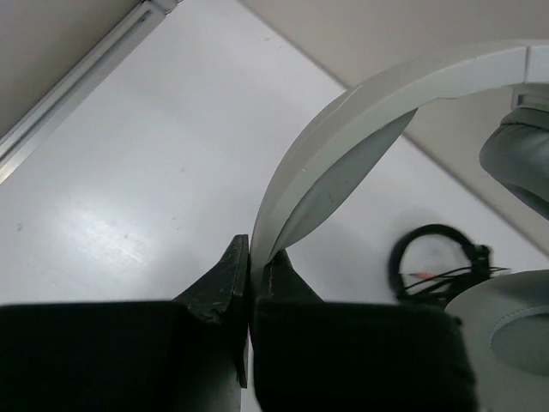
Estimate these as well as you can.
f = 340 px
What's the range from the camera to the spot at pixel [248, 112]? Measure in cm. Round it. Estimated at 51 cm.
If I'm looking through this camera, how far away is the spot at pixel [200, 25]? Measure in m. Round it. That's 0.51 m.
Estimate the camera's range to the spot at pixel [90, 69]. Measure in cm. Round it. 47 cm or so.
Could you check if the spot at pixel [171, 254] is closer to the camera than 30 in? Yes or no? yes
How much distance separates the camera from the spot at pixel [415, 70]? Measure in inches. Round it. Roughly 3 in from the viewpoint.
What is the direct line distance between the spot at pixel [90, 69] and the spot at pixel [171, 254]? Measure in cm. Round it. I'd say 28 cm.
